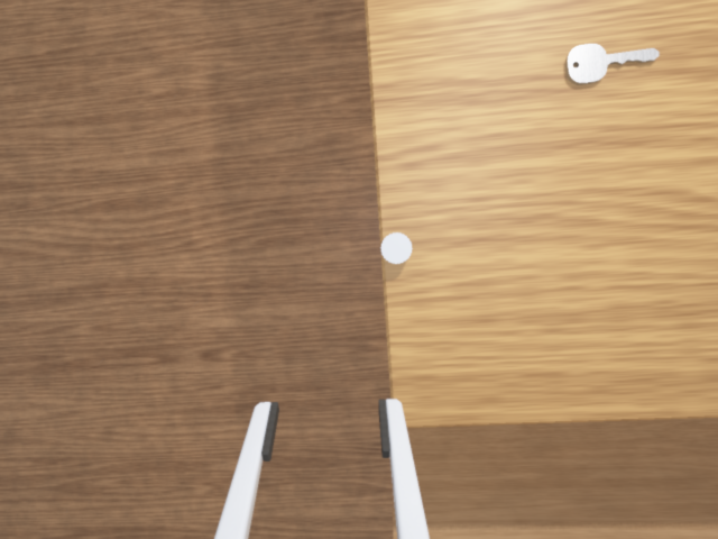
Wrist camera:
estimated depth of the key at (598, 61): 245 mm.
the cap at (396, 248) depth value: 251 mm.
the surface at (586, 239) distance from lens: 254 mm.
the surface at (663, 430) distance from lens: 604 mm.
